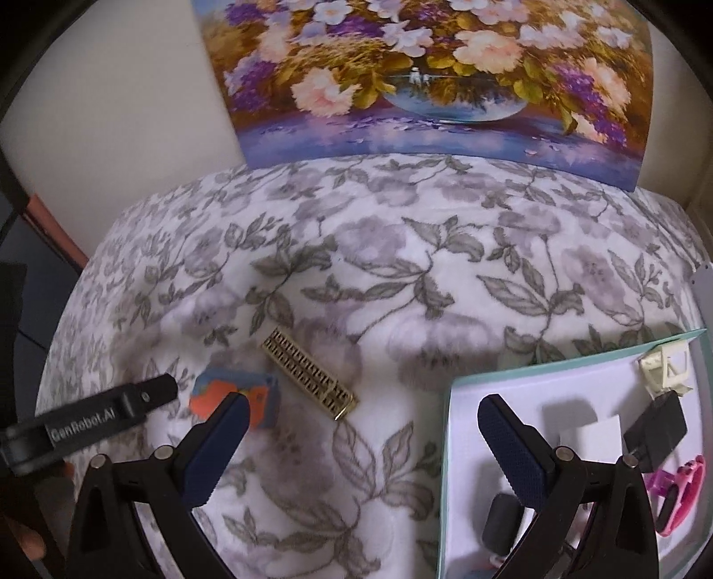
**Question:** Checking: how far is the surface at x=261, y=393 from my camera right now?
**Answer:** 164 millimeters.

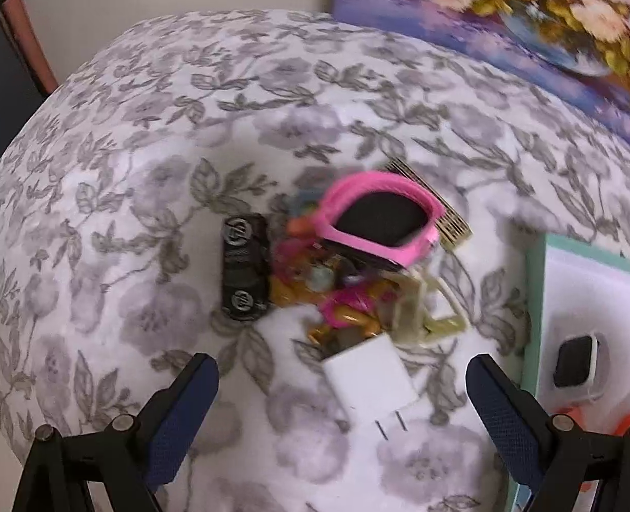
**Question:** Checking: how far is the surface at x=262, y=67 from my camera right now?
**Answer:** 317 millimeters.

